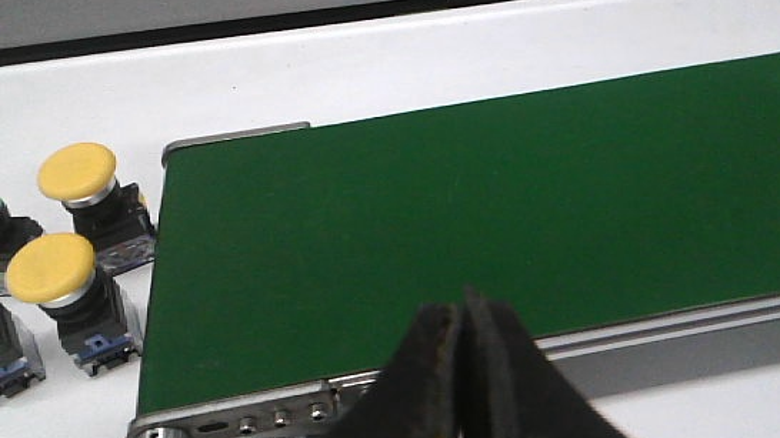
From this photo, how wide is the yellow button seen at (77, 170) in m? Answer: 0.037 meters.
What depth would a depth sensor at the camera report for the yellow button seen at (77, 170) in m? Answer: 0.360 meters.
